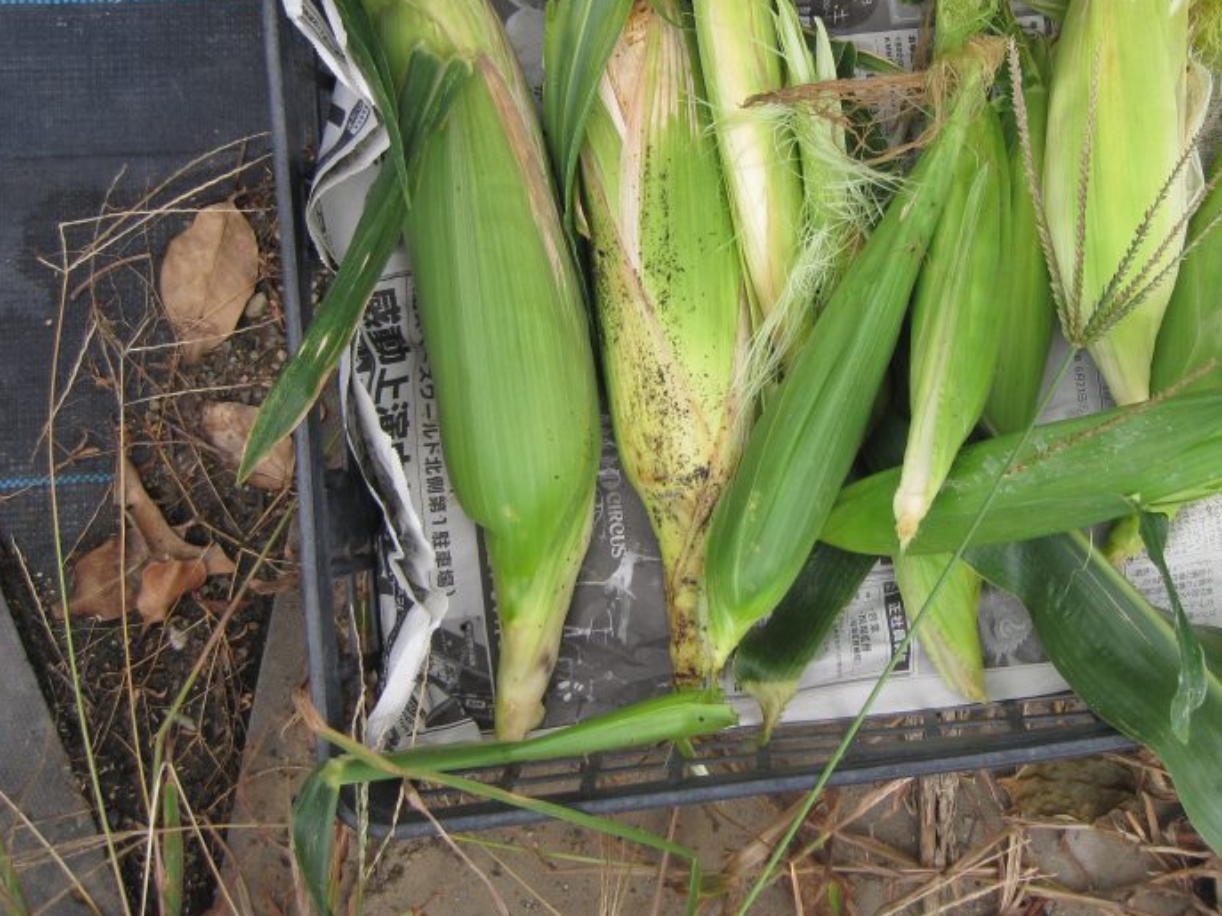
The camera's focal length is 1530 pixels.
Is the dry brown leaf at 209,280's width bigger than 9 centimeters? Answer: no
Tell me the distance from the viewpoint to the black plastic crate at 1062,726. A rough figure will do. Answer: 53 centimeters
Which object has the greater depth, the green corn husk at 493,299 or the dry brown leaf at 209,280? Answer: the dry brown leaf
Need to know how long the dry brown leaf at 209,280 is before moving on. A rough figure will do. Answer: 6 centimeters
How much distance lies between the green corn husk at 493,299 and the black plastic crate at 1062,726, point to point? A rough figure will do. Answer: 24 centimeters
